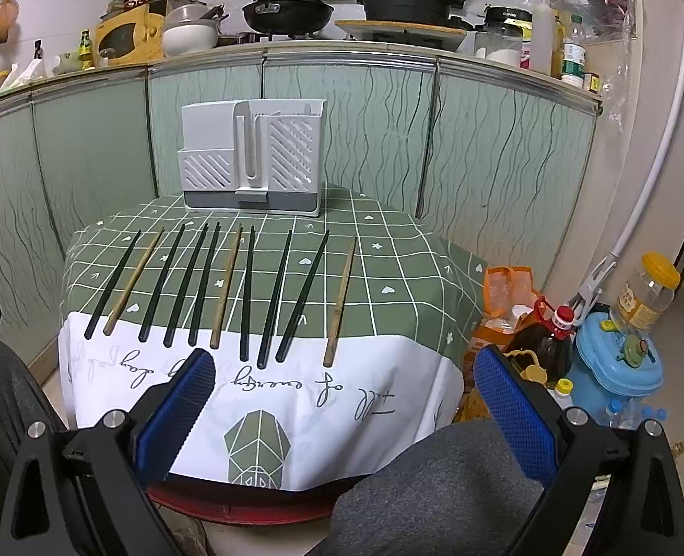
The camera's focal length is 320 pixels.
How much distance separates the camera from the chopsticks at (227, 288)? No need to be exact. Answer in a sentence. The estimated depth of the chopsticks at (227, 288) from the camera is 34 cm.
camera-to-spot at pixel (110, 228) minus camera-to-spot at pixel (458, 484)? No need to be exact. Answer in a sentence. The extra depth of the spot at pixel (110, 228) over the spot at pixel (458, 484) is 27 cm.
What's the camera depth reading for the spot at pixel (212, 155)? No need to be exact. Answer in a sentence. The spot at pixel (212, 155) sits 45 cm from the camera.
Please tell me the depth of the spot at pixel (466, 307) as seen from the camera. No need to be exact. Answer in a sentence. The z-distance from the camera to the spot at pixel (466, 307) is 42 cm.
I'd like to know the distance between the chopsticks at (227, 288) and the spot at pixel (466, 307). No need to be exact. Answer in a sentence. The chopsticks at (227, 288) and the spot at pixel (466, 307) sit about 31 cm from each other.
Along the viewing direction, how far away is the spot at pixel (542, 429)? No need to be exact. Answer in a sentence. Looking through the camera, the spot at pixel (542, 429) is about 6 cm away.
I'd like the distance from the camera to the spot at pixel (134, 415). No need to be exact. Answer in a sentence. Measured from the camera, the spot at pixel (134, 415) is 7 cm away.
From where this photo was taken, how far away is the spot at pixel (542, 260)? No need to be exact. Answer in a sentence. From the viewpoint of this photo, the spot at pixel (542, 260) is 80 cm away.
